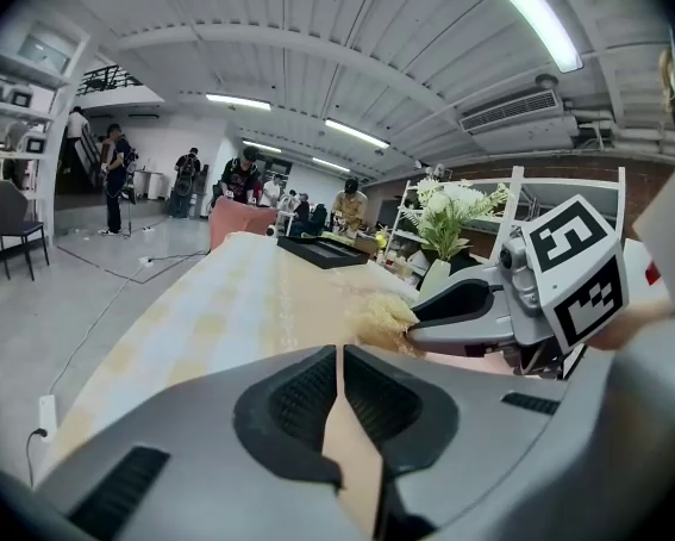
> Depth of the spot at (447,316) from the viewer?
0.184 m
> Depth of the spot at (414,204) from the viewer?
2.833 m
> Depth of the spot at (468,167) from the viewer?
2.363 m
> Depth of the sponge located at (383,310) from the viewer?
0.169 m
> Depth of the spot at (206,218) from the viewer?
4.002 m
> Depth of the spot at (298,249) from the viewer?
0.544 m
